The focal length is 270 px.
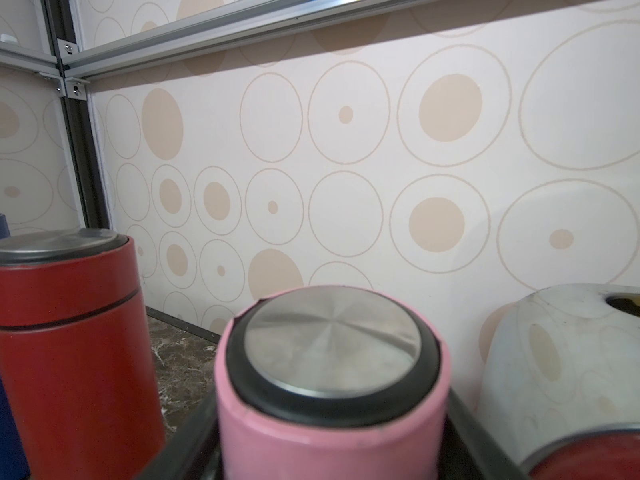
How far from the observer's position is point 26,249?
0.133 m

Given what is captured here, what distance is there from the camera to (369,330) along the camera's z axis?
0.076m

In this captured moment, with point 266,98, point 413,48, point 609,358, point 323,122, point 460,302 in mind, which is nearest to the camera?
point 609,358

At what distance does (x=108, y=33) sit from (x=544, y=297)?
0.701 m

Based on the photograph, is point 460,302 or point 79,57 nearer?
point 460,302

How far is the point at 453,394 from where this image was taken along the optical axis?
0.085 metres

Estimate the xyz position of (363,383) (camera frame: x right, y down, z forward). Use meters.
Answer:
(0.010, 0.030, 0.061)

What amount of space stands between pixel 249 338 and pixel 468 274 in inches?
11.14

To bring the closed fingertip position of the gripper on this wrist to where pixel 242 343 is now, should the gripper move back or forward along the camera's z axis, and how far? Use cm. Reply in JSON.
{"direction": "back", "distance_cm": 2.4}

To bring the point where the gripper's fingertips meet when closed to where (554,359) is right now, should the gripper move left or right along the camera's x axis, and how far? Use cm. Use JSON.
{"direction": "right", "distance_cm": 11.8}

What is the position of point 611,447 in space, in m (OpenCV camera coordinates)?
(0.100, 0.066, 0.088)

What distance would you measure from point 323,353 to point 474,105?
280mm

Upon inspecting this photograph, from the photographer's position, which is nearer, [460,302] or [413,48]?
[413,48]

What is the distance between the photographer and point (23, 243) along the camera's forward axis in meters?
0.141

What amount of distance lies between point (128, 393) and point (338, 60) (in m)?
0.337

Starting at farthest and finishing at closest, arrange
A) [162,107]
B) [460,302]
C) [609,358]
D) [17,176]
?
[17,176]
[162,107]
[460,302]
[609,358]

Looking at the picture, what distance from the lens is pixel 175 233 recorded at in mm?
507

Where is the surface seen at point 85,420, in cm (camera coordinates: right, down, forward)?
(-12.6, 9.1, 15.1)

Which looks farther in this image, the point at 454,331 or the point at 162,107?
the point at 162,107

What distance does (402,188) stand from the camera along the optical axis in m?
0.303

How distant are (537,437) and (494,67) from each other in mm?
270

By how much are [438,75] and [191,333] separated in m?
0.495

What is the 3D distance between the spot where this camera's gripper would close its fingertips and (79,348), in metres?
0.135

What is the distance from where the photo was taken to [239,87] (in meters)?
0.375

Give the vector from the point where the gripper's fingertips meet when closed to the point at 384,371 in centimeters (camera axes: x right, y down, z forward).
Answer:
(1.1, -2.1, -3.1)

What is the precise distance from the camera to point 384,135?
29.9cm

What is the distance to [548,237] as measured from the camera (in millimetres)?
248
